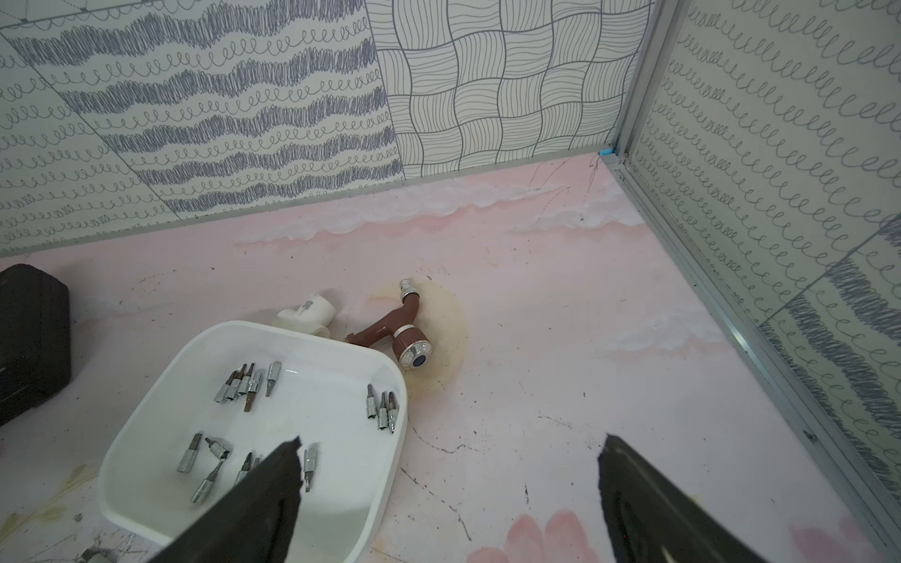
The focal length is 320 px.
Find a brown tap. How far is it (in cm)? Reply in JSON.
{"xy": [411, 345], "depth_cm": 32.7}
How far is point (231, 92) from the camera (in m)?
0.432
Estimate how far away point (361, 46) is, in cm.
41.8
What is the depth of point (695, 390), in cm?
31.1
